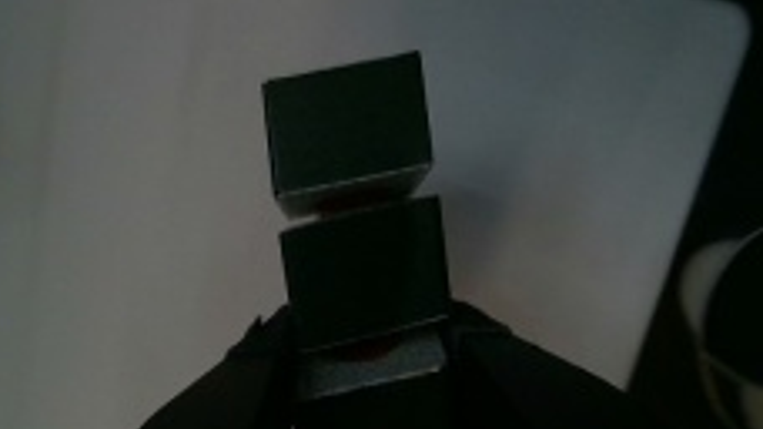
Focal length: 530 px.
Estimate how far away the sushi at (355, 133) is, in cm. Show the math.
True size ≈ 3.4 cm
Edges: (269, 151), (426, 120)
Size in pixels = √((426 − 269)² + (151 − 120)²) = 160 px
Distance from the camera = focal length × true size / size in pixels = 530 × 3.4 / 160 = 11.3 cm
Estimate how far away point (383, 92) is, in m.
0.110
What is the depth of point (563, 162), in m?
0.195
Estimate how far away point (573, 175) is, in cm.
19.4
